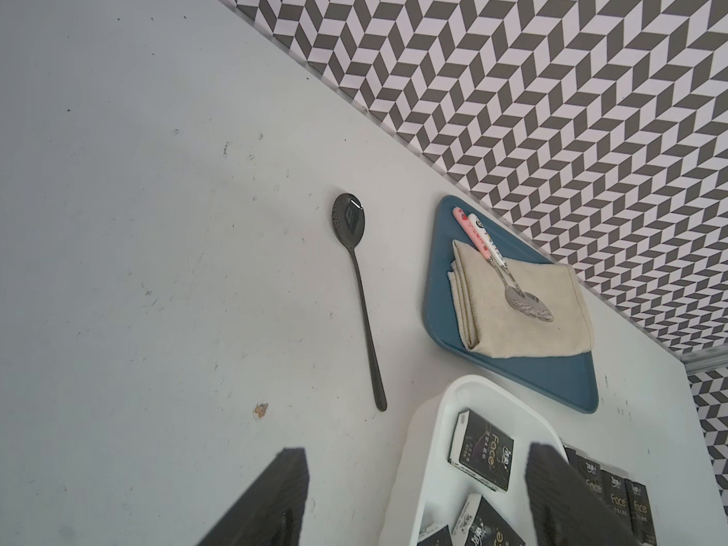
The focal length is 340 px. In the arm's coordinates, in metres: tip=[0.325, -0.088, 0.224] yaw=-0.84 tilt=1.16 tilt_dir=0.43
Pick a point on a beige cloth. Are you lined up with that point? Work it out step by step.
Beige cloth: pixel (507, 334)
Going straight down, the gripper lands at: (222, 480)
Error right in the picture ≈ 0.291 m
Error up in the picture ≈ 0.154 m
Picture right, in the arm's axes = (cos(yaw), sin(yaw)) = (cos(-0.84), sin(-0.84)) = (0.667, -0.745)
Picture up, in the arm's axes = (-sin(yaw), cos(yaw)) = (0.745, 0.667)
Move = error right × picture right + error up × picture up = 0.291 × (0.667, -0.745) + 0.154 × (0.745, 0.667) = (0.309, -0.114) m
New position = tip + move = (0.325, -0.088) + (0.309, -0.114) = (0.634, -0.202) m
Length of the move = √(0.309² + (-0.114)²) = 0.329 m
Lined up (within 0.02 m)? 0.329 ≥ 0.02, so no
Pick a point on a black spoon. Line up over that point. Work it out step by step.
Black spoon: pixel (349, 213)
Going straight down, the gripper lands at: (222, 480)
Error right in the picture ≈ 0.065 m
Error up in the picture ≈ 0.236 m
Picture right, in the arm's axes = (cos(yaw), sin(yaw)) = (cos(-0.84), sin(-0.84)) = (0.667, -0.745)
Picture up, in the arm's axes = (-sin(yaw), cos(yaw)) = (0.745, 0.667)
Move = error right × picture right + error up × picture up = 0.065 × (0.667, -0.745) + 0.236 × (0.745, 0.667) = (0.219, 0.109) m
New position = tip + move = (0.325, -0.088) + (0.219, 0.109) = (0.544, 0.021) m
Length of the move = √(0.219² + 0.109²) = 0.245 m
Lined up to begin with (within 0.02 m)? 0.245 ≥ 0.02, so no
